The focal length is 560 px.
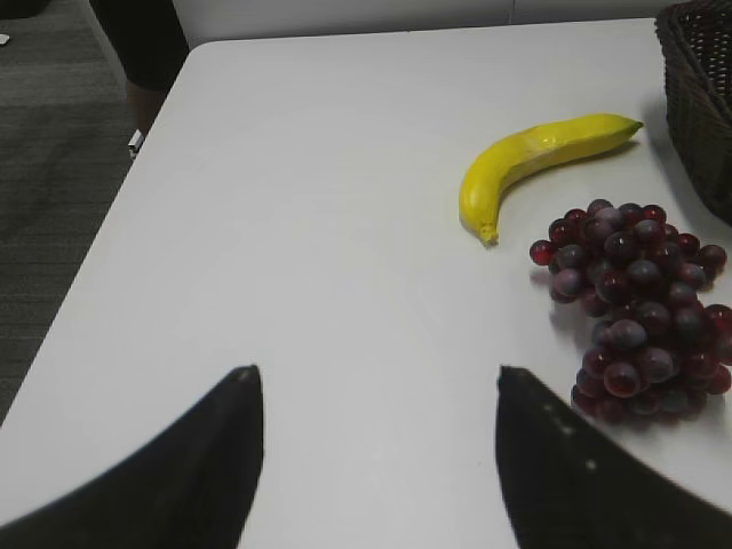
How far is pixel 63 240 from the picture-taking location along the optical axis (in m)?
1.43

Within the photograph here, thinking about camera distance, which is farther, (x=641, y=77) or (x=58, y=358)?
(x=641, y=77)

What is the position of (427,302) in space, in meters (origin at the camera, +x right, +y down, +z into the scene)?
(0.043, 0.032, 0.415)

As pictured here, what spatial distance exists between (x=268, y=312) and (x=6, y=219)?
139.3 centimetres

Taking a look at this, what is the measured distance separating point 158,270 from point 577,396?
1.039 ft

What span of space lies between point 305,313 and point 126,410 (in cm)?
13.2

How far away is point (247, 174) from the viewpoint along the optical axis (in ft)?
1.67

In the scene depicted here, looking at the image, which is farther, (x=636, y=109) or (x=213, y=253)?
(x=636, y=109)

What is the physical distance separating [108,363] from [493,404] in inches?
10.28

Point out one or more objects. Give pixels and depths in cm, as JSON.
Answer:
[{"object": "banana", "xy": [490, 178], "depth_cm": 45.8}]

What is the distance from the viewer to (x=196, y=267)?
44.1 cm

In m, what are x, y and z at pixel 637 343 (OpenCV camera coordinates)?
(0.148, 0.047, 0.313)

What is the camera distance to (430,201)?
1.581ft

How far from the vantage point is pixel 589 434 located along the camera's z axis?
89 millimetres

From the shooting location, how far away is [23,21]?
7.074ft

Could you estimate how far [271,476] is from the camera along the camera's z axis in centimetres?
33.6

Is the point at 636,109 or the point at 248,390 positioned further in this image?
the point at 636,109

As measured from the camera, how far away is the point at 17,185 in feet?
5.13
